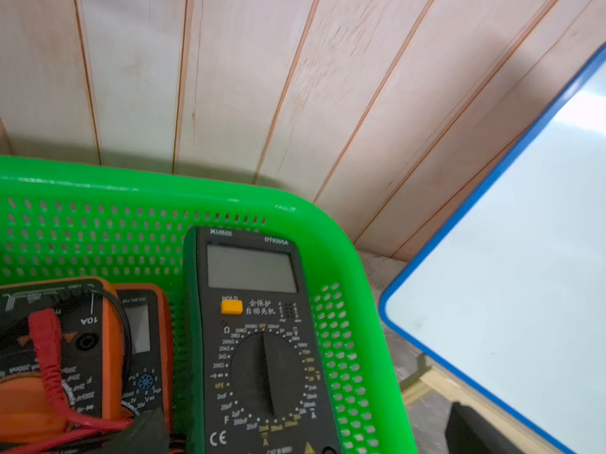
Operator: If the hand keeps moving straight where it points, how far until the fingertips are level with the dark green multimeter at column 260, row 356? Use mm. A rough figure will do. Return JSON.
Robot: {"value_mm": 67}
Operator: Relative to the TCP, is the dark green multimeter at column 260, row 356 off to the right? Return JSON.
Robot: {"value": false}
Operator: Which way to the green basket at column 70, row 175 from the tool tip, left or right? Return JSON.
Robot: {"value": "left"}
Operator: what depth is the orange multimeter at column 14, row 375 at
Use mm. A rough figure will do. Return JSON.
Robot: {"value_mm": 137}
